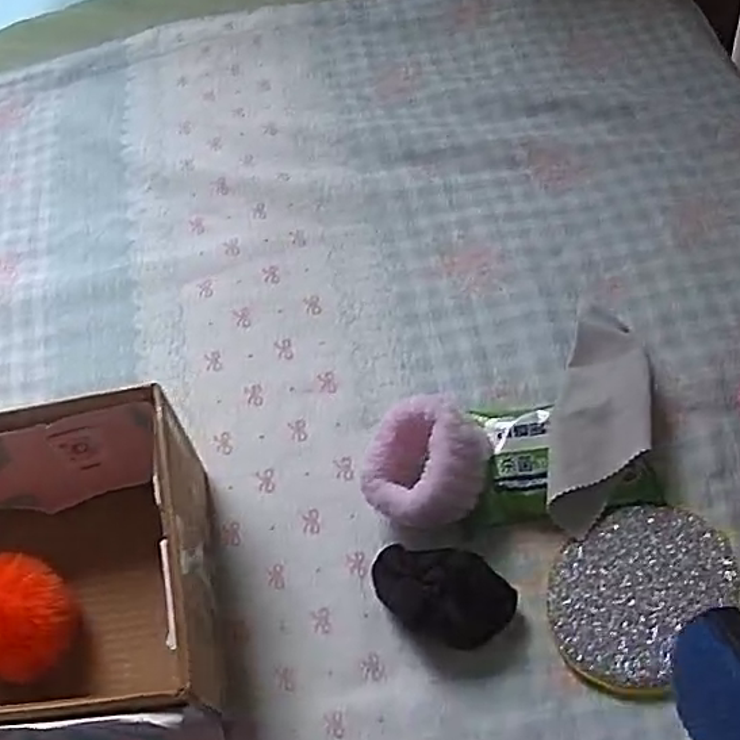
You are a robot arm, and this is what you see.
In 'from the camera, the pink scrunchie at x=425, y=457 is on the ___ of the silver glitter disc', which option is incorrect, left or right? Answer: Right
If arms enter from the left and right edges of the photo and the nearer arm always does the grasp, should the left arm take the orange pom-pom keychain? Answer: Yes
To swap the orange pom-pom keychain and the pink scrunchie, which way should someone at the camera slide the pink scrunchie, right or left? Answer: Left
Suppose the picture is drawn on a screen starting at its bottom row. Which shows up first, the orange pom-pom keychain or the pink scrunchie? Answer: The orange pom-pom keychain
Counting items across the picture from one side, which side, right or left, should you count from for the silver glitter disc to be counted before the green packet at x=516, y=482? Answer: Right
